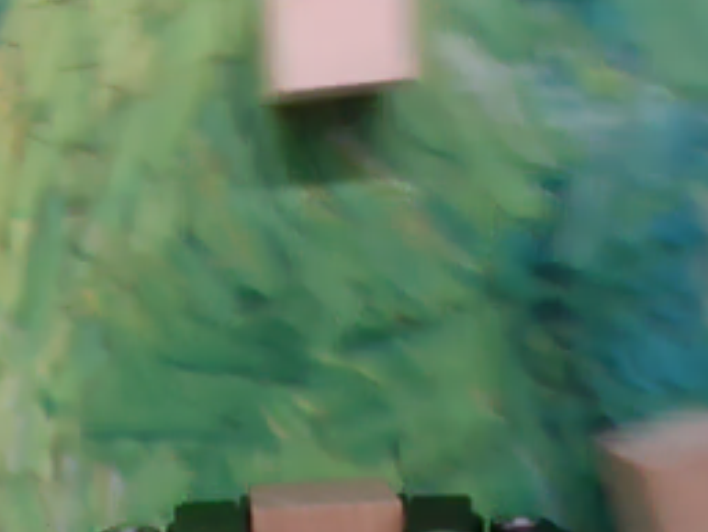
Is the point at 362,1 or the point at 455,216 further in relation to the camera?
the point at 455,216

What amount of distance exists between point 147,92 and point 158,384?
0.231ft

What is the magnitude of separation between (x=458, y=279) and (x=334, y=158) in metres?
0.043

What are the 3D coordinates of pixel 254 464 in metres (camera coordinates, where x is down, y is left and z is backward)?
(0.048, 0.024, -0.307)

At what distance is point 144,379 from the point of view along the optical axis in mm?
301

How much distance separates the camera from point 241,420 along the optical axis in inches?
12.03

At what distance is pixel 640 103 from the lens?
316 millimetres

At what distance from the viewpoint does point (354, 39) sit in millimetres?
274

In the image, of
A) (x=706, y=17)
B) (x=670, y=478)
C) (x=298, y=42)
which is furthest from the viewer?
(x=706, y=17)

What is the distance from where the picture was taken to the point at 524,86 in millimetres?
311

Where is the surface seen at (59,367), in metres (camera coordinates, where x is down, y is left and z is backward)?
(0.024, 0.070, -0.298)

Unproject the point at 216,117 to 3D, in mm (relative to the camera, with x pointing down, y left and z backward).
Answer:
(-36, 33, -299)

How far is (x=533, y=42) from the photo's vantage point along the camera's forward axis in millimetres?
311

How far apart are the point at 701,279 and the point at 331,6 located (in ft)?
0.399

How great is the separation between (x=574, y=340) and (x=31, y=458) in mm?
136

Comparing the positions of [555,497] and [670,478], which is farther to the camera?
[555,497]

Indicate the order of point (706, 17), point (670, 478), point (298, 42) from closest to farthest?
point (298, 42) → point (670, 478) → point (706, 17)

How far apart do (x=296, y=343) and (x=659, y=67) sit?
0.116m

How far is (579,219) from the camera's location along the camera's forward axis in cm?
31.5

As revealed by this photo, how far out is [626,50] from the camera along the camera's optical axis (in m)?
0.314

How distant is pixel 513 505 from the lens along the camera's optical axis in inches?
12.47

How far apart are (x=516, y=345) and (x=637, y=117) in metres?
0.066
